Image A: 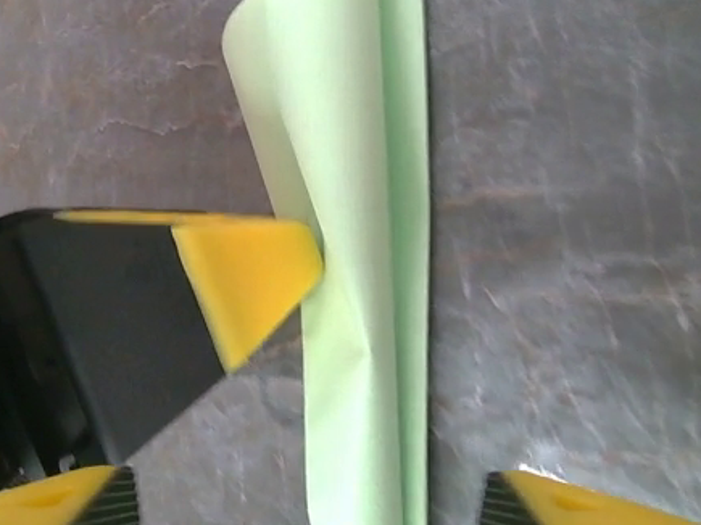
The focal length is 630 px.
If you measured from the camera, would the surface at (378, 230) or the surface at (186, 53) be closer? I'd say the surface at (378, 230).
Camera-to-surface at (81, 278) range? About 13.2 centimetres from the camera.
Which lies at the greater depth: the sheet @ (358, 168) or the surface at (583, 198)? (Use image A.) Probably the sheet @ (358, 168).
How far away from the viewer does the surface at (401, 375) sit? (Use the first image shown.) It's 15.1 centimetres away.
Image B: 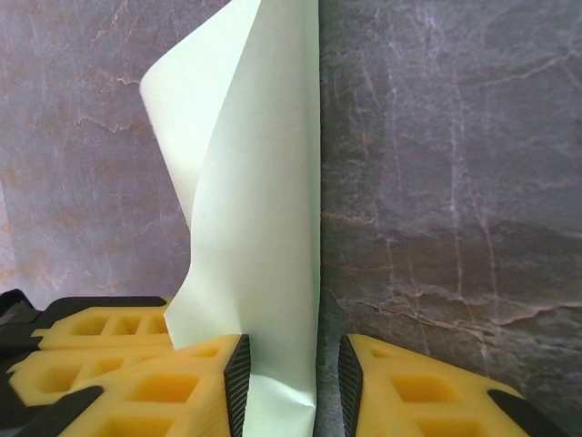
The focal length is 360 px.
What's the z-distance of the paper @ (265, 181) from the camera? Approximately 8.8 centimetres.
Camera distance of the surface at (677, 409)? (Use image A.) The depth is 11.1 centimetres.
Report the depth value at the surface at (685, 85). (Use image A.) The depth is 10.6 centimetres.
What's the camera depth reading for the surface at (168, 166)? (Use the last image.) 13.5 centimetres, roughly.
